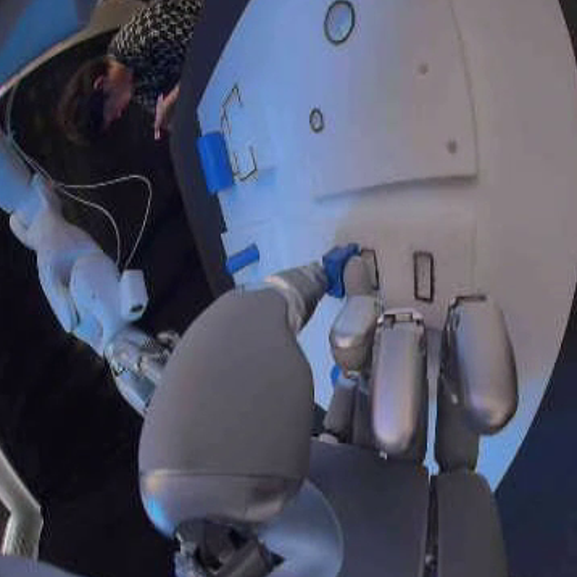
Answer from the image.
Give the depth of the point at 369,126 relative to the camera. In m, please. The camera is 0.100 m from the point at 369,126.
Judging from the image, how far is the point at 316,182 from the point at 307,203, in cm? About 2.4 cm apart.
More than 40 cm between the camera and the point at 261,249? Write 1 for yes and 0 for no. 0
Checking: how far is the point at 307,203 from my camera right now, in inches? Looks like 6.6 in.
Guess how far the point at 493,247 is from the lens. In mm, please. 72 mm, roughly.
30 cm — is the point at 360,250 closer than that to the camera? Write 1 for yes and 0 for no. 1
